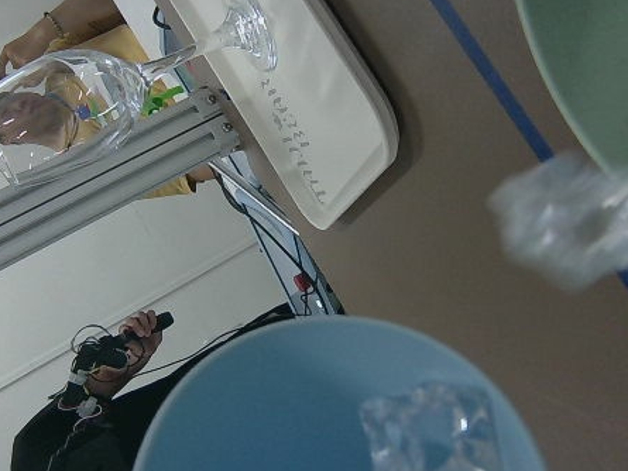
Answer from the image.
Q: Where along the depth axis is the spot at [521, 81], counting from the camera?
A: The estimated depth of the spot at [521, 81] from the camera is 25.7 centimeters.
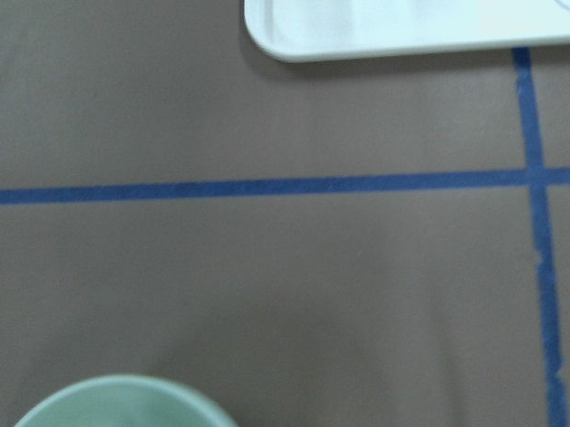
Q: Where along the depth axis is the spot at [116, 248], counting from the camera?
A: The estimated depth of the spot at [116, 248] from the camera is 26.0 centimeters.
